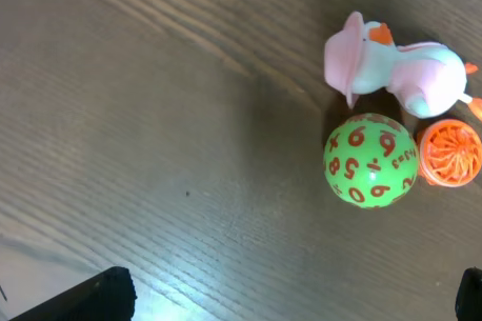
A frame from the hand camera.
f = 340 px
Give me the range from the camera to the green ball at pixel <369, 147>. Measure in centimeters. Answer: The green ball at pixel <369, 147> sits about 21.3 cm away.
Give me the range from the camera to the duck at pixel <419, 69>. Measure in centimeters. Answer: The duck at pixel <419, 69> sits about 23.8 cm away.
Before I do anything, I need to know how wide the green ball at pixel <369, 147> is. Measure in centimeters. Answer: About 6.1 cm, judging by the image.
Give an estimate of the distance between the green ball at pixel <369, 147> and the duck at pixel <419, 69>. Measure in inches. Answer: approx 2.9 in
